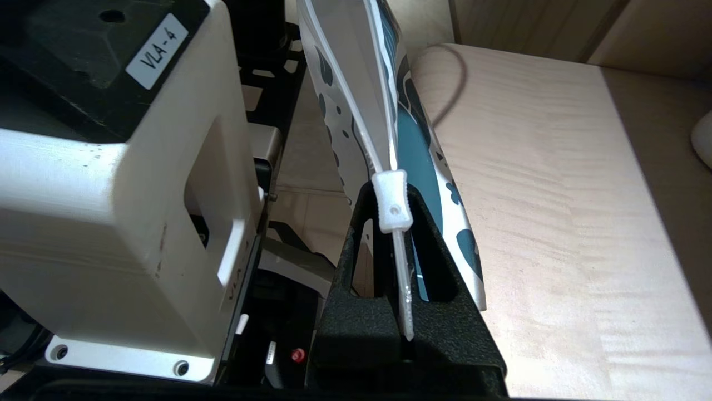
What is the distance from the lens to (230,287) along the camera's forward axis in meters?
0.310

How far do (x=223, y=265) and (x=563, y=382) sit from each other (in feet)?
0.856

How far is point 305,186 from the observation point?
105.2 centimetres

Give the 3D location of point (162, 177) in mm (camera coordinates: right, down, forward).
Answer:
(-85, -10, 156)

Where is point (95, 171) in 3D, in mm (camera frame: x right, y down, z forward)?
(-91, -10, 124)

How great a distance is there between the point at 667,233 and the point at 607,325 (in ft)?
0.364

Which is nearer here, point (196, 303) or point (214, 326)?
point (196, 303)

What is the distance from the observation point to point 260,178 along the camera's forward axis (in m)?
0.410

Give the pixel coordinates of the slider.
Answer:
[392,201]

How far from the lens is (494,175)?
0.304m

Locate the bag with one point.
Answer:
(389,100)

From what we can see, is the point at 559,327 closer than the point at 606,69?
Yes

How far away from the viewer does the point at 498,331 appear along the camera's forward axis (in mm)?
230

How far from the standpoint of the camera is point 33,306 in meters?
0.218

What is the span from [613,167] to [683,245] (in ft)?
0.269

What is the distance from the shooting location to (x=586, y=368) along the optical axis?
0.717 feet

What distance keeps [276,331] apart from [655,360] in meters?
0.631

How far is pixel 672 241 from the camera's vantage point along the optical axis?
0.280 meters

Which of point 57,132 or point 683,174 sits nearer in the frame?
point 57,132
